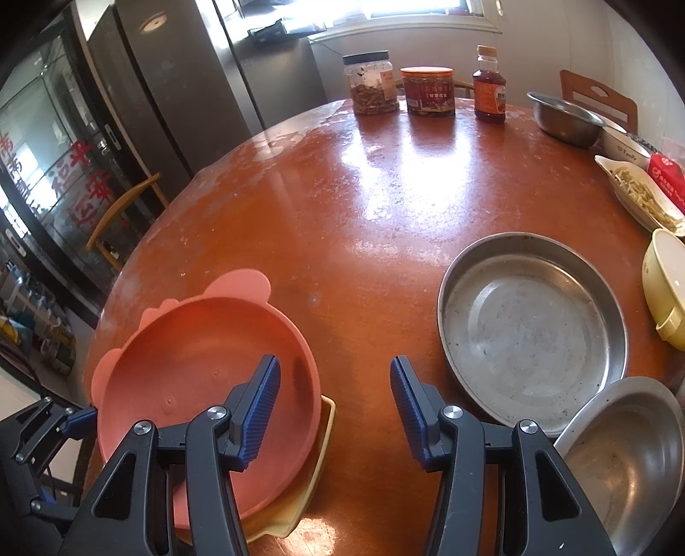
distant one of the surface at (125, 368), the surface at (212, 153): The surface at (212, 153).
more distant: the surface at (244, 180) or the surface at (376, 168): The surface at (244, 180).
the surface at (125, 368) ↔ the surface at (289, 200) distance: 23.6cm.
